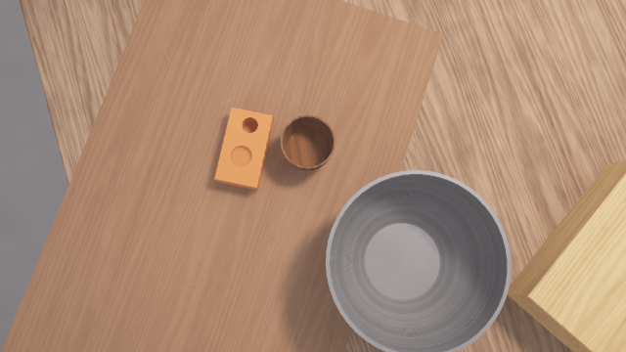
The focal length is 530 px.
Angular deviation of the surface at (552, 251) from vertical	0 deg
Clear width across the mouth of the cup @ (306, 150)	1.7 inches
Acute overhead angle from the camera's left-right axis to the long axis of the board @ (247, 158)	78 deg
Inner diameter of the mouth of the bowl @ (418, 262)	5.4 inches
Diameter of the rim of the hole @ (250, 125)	0.6 inches
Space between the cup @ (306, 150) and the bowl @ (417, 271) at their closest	1.6 inches
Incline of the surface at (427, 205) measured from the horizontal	47 deg
